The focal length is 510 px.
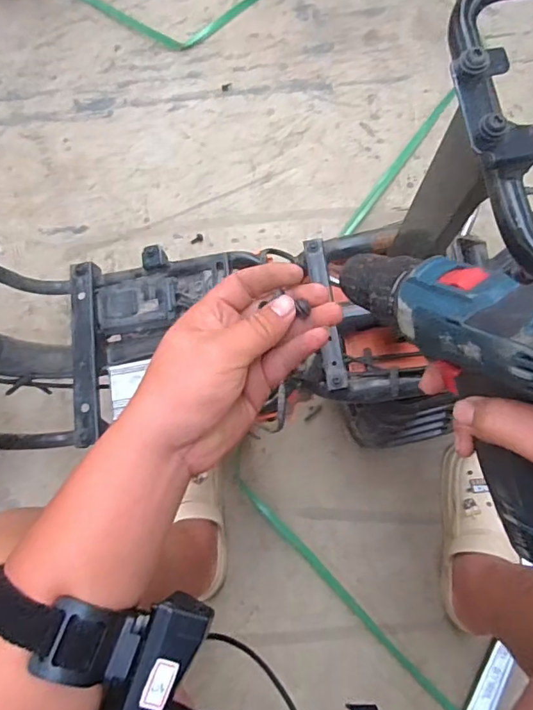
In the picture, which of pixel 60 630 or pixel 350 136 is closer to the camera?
pixel 60 630

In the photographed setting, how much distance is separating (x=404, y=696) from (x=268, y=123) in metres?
1.011

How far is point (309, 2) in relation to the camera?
3.466ft

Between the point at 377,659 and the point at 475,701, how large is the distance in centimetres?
14.4

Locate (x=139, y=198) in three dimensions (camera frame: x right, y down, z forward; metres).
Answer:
(-0.242, -0.304, 0.978)

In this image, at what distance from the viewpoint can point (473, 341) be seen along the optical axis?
251 mm

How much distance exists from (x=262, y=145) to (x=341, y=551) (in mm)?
758

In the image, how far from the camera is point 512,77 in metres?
0.968

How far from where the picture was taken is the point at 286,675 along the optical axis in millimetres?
777

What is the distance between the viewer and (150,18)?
1.069 metres

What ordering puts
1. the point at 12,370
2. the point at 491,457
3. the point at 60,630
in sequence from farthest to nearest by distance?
the point at 12,370 > the point at 491,457 > the point at 60,630

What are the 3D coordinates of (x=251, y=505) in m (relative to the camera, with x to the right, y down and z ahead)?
(-0.022, 0.239, 0.840)

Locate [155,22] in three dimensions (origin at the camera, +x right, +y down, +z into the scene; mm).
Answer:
(-237, -715, 1064)

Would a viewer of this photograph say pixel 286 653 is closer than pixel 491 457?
No

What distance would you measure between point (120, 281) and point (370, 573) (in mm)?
580

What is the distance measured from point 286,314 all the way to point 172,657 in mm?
204

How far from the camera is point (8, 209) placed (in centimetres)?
97.4

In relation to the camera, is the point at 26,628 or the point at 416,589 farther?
the point at 416,589

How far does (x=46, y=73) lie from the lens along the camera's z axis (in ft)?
3.450

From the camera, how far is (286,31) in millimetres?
1039

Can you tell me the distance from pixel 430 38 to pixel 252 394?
108.6cm

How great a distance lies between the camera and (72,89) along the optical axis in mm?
1039

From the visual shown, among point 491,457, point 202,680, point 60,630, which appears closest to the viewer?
point 60,630
